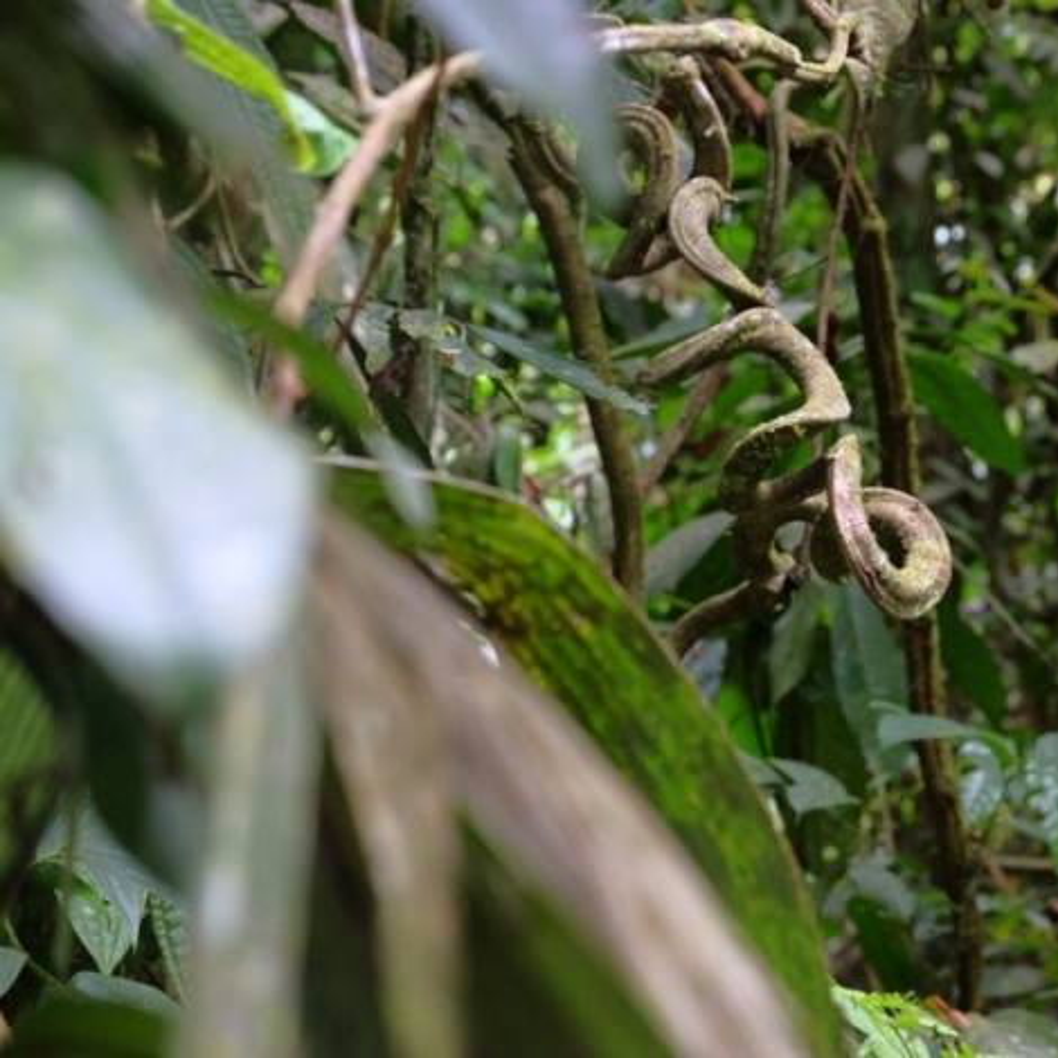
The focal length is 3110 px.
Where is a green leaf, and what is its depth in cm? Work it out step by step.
Location: (557, 368)
Opposite edges: (404, 314), (649, 410)
Span in the image = sqrt((649 - 404)^2 + (410 - 314)^2) = 263 px
Physical span ≈ 25.6 cm
Depth = focal length * physical span / span in the image = 3110 * 25.6 / 263 = 302.7 cm
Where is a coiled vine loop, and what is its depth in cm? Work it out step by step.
Location: (757, 327)
Opposite edges: (658, 30), (892, 615)
Span in the image = sqrt((892 - 658)^2 + (615 - 30)^2) = 630 px
Physical span ≈ 55.0 cm
Depth = focal length * physical span / span in the image = 3110 * 55.0 / 630 = 271.5 cm
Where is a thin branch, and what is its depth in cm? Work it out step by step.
Location: (903, 480)
Opposite edges: (829, 136), (971, 1007)
Span in the image = sqrt((971 - 829)^2 + (1007 - 136)^2) = 882 px
Physical span ≈ 112.8 cm
Depth = focal length * physical span / span in the image = 3110 * 112.8 / 882 = 397.7 cm
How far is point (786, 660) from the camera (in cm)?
432.8
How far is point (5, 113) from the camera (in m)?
1.80
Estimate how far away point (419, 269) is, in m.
3.45
